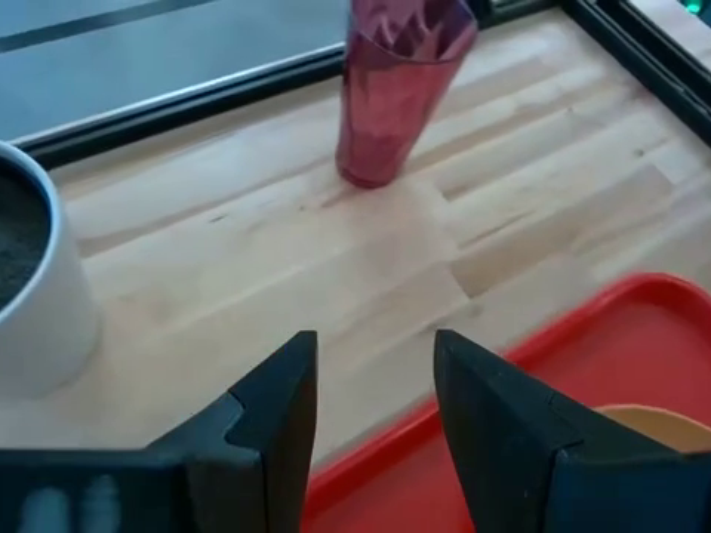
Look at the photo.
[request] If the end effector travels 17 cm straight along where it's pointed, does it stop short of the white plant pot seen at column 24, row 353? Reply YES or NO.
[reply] NO
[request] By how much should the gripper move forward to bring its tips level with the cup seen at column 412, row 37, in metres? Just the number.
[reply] 0.297
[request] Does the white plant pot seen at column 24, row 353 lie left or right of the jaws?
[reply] left
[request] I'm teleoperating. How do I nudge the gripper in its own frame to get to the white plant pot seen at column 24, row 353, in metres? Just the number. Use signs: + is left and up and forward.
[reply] 0.178, -0.073, 0.127
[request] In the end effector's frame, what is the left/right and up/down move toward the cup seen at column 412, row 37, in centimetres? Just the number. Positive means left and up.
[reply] -4.4, 9.7
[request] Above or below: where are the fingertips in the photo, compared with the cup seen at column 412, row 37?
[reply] below
